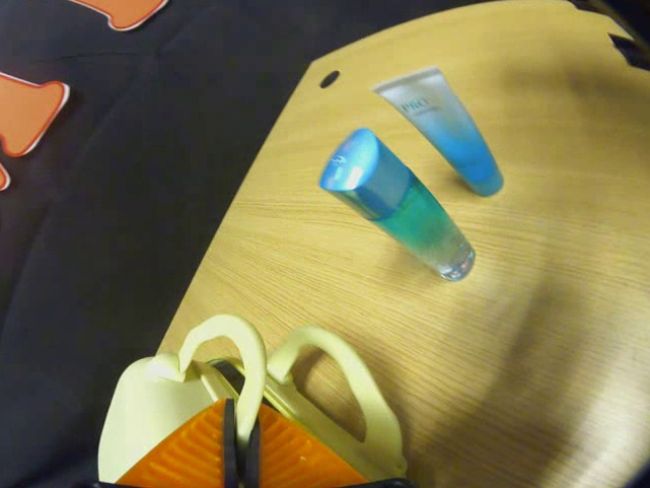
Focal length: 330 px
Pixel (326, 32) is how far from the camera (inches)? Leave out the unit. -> 21.1
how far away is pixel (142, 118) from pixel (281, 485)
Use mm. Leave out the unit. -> 563
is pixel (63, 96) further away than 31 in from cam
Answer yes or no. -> No
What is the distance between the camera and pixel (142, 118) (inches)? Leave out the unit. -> 17.2
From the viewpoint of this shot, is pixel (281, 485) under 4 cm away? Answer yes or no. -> No
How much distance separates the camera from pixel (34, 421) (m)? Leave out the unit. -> 0.366
